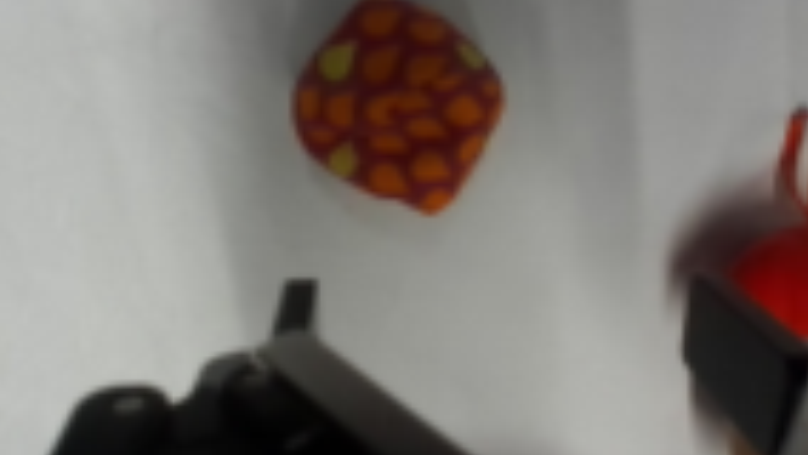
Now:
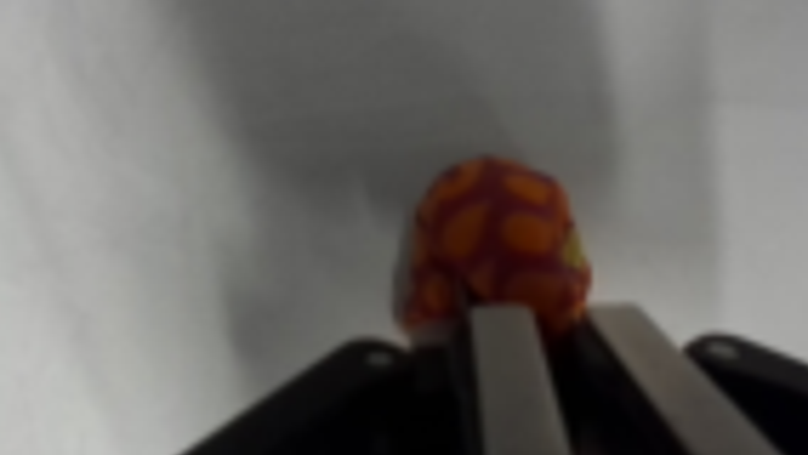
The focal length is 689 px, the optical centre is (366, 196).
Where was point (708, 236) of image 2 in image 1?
[534, 59]
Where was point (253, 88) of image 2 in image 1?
out of view
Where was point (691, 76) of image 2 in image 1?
out of view
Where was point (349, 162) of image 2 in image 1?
out of view
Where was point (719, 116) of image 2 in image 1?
out of view
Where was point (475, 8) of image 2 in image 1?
out of view
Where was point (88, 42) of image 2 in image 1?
out of view
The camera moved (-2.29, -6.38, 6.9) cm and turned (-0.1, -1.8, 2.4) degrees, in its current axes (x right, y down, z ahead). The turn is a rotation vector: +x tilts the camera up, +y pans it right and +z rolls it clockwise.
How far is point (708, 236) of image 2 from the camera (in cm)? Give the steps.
In image 1: (534, 59)
Lens distortion: small
Corrected for the turn = (534, 59) rotated by (0.1, 1.8, -2.4) degrees = (551, 49)
Disparity in y = 49 − 236 = -187 px
Pixels from centre = 49 − 196 = -147 px
Depth = (focal length × move down − pixels from centre × move ahead) / disparity = (689 × (-6.38) − (-147) × 6.9) / (-187) = (-4395.82 − (-1014.3)) / (-187) = -3381.52 / (-187) = 18.1 cm
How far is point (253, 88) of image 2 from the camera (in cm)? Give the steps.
In image 1: out of view, so can't triangulate
Depth ≈ 17.1 cm
